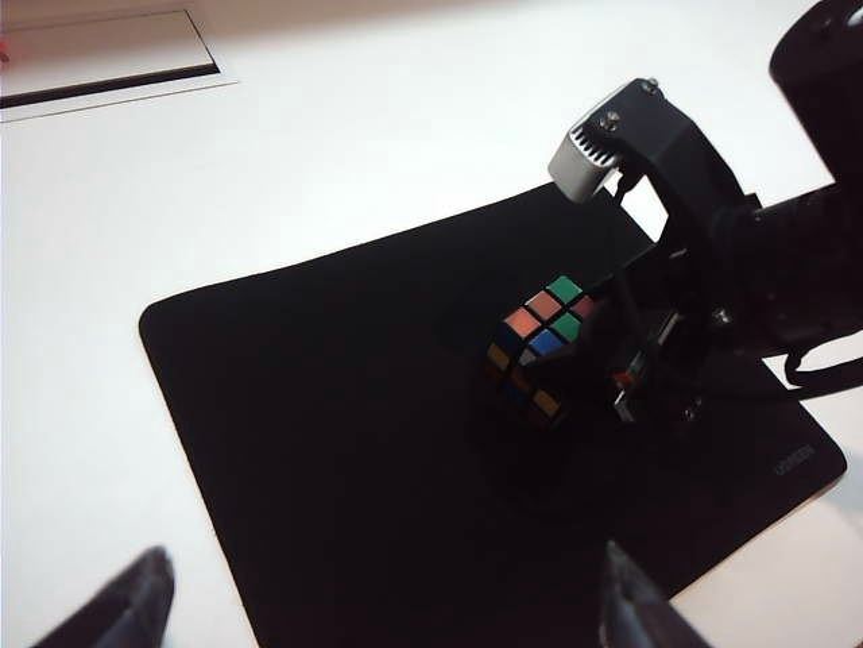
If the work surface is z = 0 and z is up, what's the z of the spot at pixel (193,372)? It's 0 millimetres up.
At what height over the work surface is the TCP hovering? The tips are 231 millimetres up.
